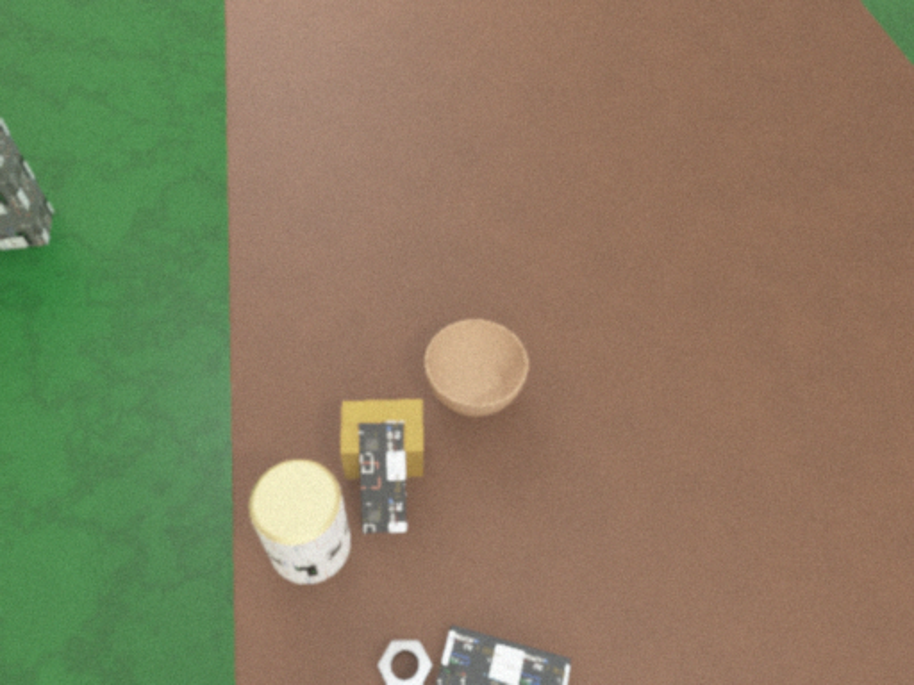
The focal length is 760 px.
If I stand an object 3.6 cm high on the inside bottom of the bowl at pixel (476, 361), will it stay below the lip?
yes
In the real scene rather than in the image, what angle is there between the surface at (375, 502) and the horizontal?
46°
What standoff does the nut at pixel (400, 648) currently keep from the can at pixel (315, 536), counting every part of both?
8.4 cm
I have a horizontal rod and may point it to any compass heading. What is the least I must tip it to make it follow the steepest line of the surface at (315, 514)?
0°
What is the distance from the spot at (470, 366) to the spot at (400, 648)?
30.2 cm
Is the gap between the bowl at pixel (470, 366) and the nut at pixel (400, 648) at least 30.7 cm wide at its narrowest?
no
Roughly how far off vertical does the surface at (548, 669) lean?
90°
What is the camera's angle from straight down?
34°
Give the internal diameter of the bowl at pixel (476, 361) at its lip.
10.1 cm
